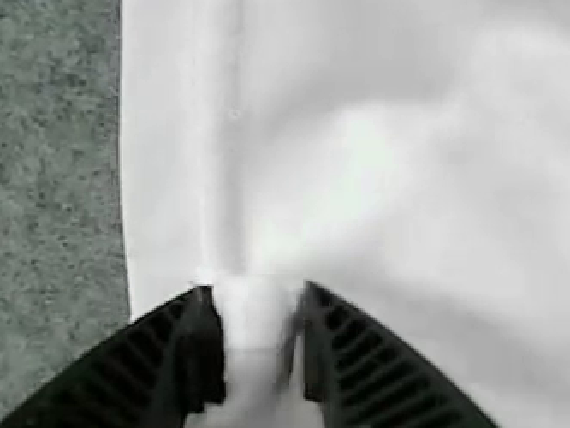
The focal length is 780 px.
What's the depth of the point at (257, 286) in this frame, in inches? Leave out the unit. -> 5.1
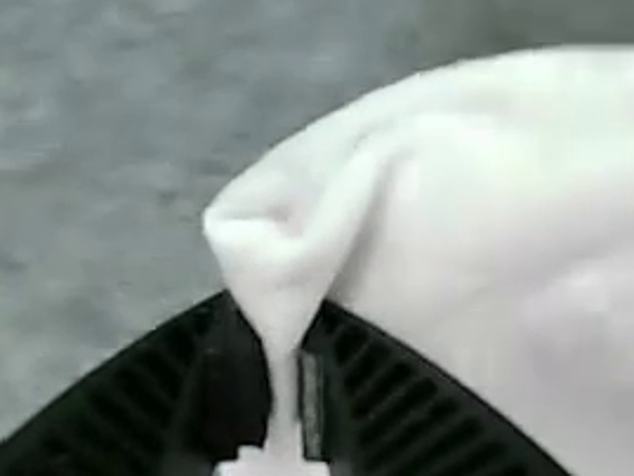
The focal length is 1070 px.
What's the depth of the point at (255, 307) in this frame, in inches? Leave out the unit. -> 5.4
